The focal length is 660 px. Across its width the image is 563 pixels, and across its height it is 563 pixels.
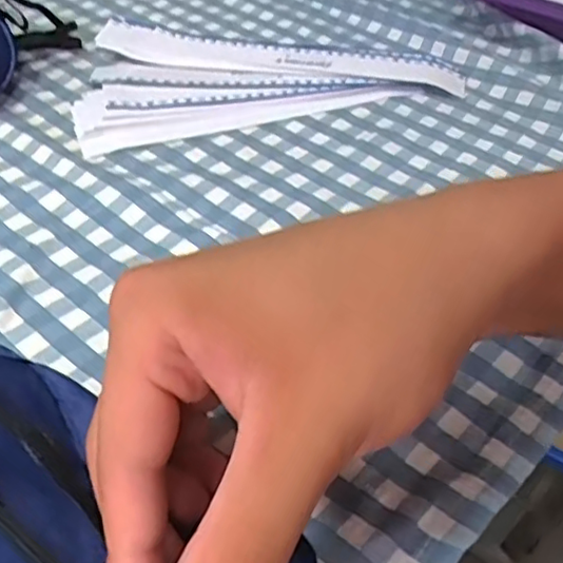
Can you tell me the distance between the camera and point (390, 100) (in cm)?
40.8

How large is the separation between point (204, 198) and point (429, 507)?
18.7cm

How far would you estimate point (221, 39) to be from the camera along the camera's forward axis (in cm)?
45.4

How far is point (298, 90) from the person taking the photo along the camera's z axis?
0.404 meters

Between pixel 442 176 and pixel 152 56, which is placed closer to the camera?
pixel 442 176

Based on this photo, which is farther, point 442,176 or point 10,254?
point 442,176

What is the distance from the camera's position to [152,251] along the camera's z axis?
0.311 meters

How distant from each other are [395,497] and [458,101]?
0.270 metres

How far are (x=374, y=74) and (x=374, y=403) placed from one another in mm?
304

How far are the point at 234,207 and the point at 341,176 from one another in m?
0.064

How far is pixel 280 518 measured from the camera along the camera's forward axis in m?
0.156

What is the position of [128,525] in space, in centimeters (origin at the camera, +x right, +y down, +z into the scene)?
(-4.1, 6.5, 17.5)

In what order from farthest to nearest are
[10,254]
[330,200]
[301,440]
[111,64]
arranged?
[111,64]
[330,200]
[10,254]
[301,440]

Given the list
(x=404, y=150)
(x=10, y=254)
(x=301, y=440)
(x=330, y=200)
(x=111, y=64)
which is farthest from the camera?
(x=111, y=64)

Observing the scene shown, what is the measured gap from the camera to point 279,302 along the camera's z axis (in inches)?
6.50

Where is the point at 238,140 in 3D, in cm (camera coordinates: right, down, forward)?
(-2.4, -8.0, 37.3)

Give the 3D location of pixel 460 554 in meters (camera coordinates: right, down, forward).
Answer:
(0.057, 0.087, 0.210)

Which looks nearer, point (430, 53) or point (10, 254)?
point (10, 254)

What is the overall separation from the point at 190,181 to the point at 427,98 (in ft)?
0.543

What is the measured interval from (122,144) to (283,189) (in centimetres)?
9.6

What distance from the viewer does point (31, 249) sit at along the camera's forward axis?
0.304 metres

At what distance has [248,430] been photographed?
0.530 ft

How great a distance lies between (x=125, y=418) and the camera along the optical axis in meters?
0.172
